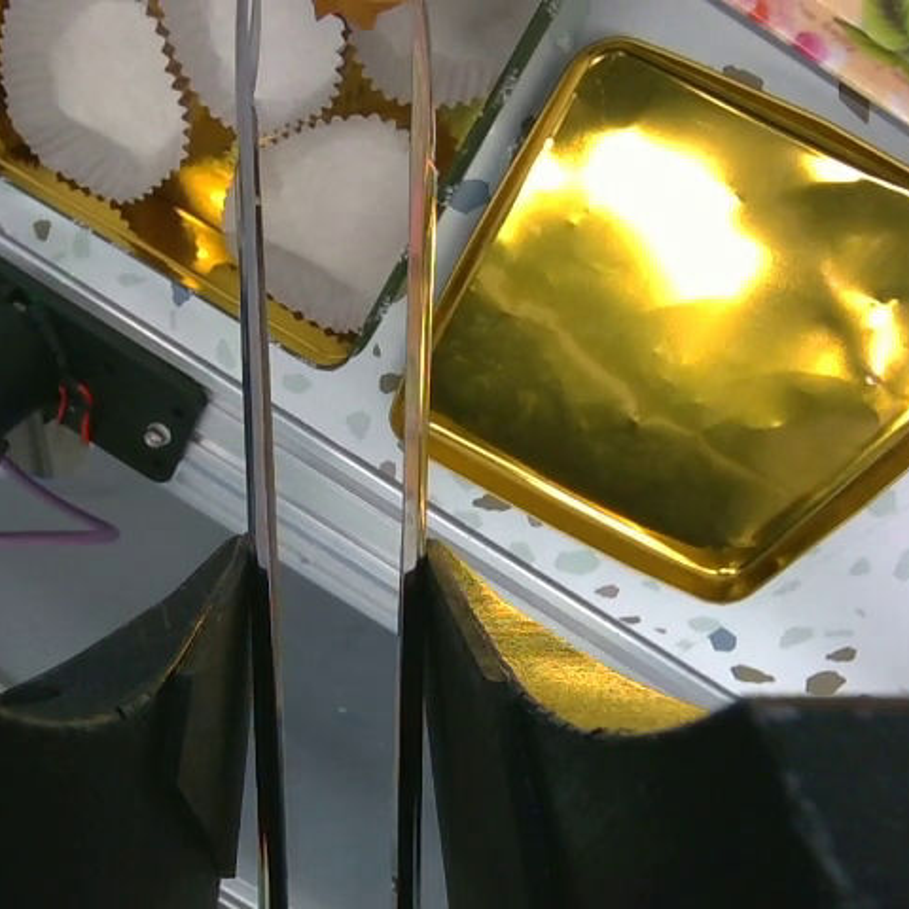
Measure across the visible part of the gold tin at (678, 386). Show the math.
Actual size ~ 18.0 cm
Opposite edges: (593, 544), (821, 123)
Size in pixels = sqrt((821 - 593)**2 + (544 - 123)**2) = 479 px
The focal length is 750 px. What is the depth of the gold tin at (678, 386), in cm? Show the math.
Distance = focal length * actual size / size in pixels = 750 * 18.0 / 479 = 28.2 cm
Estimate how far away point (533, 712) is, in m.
0.064
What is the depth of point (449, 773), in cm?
10.9
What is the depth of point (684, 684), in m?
0.375
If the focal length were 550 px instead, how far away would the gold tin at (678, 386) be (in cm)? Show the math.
Distance = focal length * actual size / size in pixels = 550 * 18.0 / 479 = 20.7 cm
